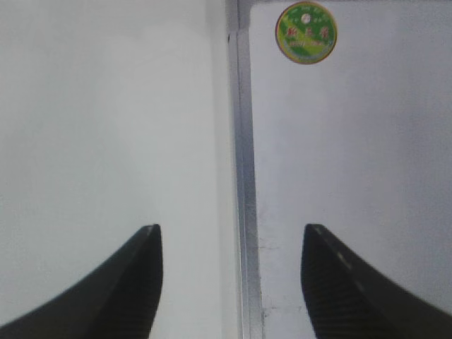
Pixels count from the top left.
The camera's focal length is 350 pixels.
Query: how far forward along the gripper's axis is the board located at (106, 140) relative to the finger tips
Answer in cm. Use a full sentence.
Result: For the fingertips to be even with the board located at (106, 140), the arm must advance 17.8 cm.
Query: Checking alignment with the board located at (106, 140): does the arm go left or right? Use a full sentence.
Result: To center on the board located at (106, 140), the arm must translate left.
